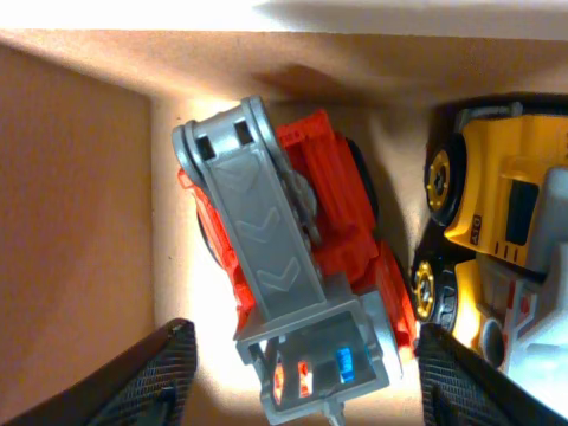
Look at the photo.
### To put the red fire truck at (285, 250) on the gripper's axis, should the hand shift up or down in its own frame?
up

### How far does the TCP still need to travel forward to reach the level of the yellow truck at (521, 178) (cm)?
about 2.9 centimeters

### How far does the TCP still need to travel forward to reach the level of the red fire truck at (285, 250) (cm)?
about 1.3 centimeters

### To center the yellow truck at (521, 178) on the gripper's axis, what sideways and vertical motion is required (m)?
right: 0.060 meters, up: 0.036 meters

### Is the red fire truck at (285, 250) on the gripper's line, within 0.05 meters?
yep

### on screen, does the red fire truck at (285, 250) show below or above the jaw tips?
above

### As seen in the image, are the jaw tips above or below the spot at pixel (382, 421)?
above

